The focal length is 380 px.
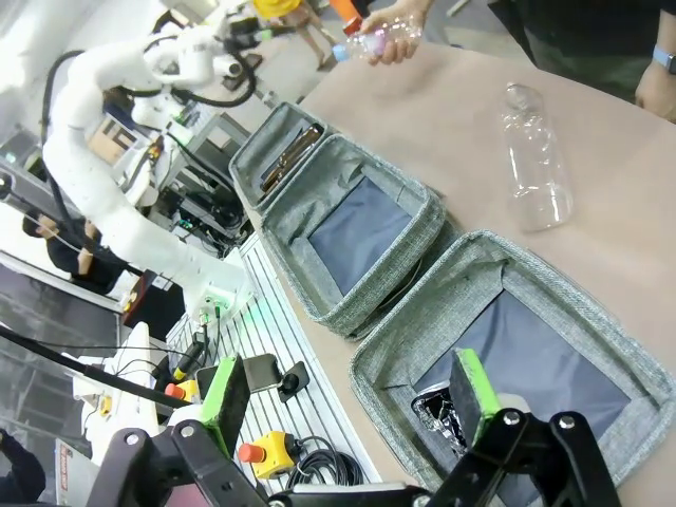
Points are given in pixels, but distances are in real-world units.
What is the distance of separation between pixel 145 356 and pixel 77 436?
1878 millimetres

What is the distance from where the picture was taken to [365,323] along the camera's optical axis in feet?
1.715

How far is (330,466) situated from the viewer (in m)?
0.604

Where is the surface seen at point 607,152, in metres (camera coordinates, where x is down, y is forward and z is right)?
(-0.143, 0.401, 0.354)

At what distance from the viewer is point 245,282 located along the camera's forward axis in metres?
1.028

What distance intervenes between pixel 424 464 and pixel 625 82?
657 millimetres

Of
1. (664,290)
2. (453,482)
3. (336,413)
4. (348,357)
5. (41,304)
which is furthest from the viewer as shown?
(41,304)

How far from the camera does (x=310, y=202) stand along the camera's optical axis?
27.03 inches

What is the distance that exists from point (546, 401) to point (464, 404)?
28.9 cm

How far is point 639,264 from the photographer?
1.073ft

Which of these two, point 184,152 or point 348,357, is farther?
point 184,152

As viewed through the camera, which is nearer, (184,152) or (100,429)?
(100,429)

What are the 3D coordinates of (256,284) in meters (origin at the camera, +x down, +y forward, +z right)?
(0.063, 1.007, -0.221)

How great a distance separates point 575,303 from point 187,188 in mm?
2541

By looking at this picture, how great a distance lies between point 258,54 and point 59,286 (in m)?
2.652

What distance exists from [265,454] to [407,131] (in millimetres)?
656

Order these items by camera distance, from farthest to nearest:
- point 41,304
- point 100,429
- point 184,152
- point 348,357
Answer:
point 41,304, point 184,152, point 100,429, point 348,357

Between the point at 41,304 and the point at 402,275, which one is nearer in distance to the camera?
the point at 402,275

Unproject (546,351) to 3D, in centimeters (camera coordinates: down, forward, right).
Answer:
(9.5, 35.4, 21.8)

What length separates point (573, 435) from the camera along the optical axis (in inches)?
3.18

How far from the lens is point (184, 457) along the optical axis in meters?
0.084

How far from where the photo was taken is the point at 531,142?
1.610ft

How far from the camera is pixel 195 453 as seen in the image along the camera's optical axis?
0.084 meters
